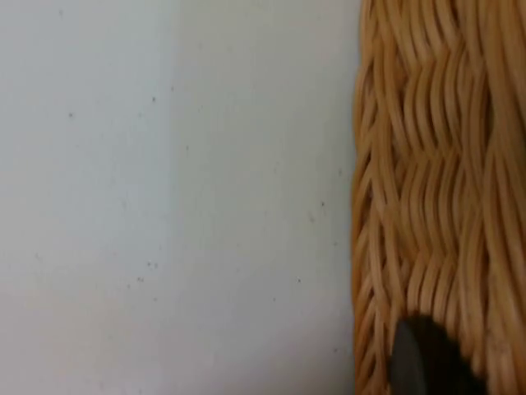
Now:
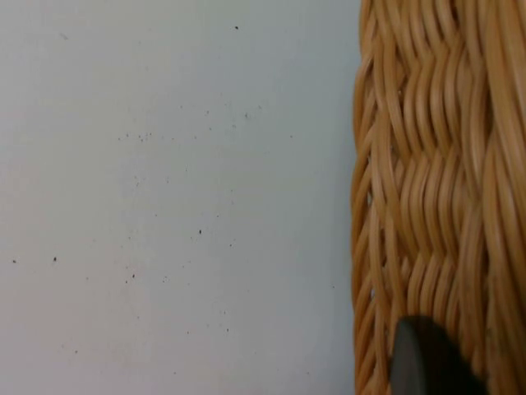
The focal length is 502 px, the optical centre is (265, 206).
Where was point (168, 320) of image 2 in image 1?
out of view
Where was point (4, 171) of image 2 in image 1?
out of view
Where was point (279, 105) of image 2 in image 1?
[150, 349]
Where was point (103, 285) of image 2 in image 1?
out of view
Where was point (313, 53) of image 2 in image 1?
[217, 207]
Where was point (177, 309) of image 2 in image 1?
out of view
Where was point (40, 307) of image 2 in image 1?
out of view
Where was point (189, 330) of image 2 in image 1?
out of view
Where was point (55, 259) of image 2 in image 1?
out of view
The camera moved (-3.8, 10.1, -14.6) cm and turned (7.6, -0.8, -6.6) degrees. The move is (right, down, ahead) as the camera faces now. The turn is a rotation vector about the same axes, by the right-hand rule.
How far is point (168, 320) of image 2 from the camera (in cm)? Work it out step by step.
Same point in image 1: out of view, so can't triangulate
Depth ≈ 22.6 cm
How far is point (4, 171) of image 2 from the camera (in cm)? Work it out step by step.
Same point in image 1: out of view, so can't triangulate
Depth ≈ 19.0 cm
